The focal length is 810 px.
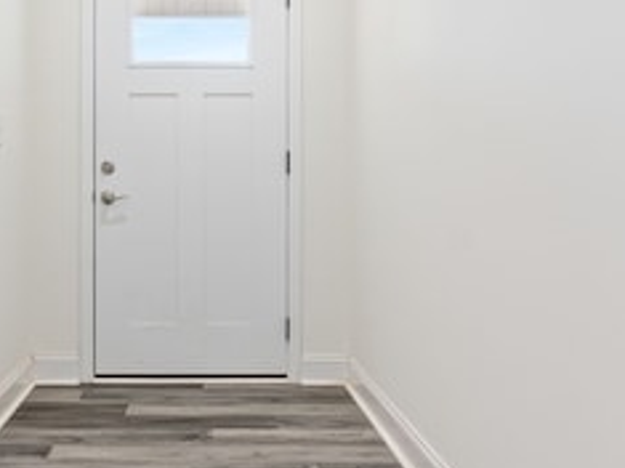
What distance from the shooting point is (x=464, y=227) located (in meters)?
2.17

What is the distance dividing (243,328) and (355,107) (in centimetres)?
112

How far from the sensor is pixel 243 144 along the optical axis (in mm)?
3697

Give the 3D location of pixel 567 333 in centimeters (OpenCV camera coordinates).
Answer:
(46, 18, 159)

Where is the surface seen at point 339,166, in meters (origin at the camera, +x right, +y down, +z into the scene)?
(0.10, -0.31, 3.74)

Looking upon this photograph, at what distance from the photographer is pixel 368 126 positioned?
3.30 m

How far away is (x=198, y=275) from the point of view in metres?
3.71

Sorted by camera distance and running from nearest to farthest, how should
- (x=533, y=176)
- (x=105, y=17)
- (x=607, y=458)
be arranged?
(x=607, y=458)
(x=533, y=176)
(x=105, y=17)

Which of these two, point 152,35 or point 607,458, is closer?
point 607,458

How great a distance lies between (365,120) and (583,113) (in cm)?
187

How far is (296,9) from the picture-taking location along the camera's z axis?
3.67 metres

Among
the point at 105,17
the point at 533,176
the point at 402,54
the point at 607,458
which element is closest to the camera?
the point at 607,458

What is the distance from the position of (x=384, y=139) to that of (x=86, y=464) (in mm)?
1545

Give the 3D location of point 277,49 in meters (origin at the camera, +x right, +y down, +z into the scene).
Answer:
(-0.17, -0.85, 3.70)

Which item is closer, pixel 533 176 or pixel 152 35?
pixel 533 176

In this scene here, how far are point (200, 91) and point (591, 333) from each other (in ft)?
8.27

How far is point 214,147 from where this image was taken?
12.1 ft

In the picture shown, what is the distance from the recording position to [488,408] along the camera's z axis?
2029 mm

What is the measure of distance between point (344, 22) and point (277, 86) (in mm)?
414

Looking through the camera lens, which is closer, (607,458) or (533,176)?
(607,458)

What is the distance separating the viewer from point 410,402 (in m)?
2.73

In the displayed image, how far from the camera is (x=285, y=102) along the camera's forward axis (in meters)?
3.71

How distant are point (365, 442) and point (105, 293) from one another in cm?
141
